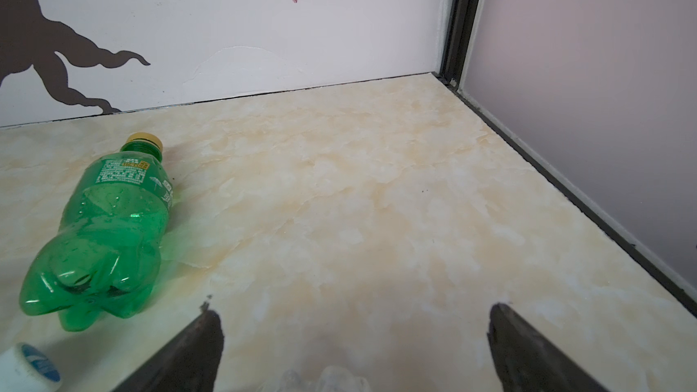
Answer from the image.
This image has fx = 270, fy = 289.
Q1. distance left right from fingers to the green bottle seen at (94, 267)?
A1. Looks like 149mm left.

Q2. I'd like the distance from the camera to the green bottle.
A2. That's 159mm.

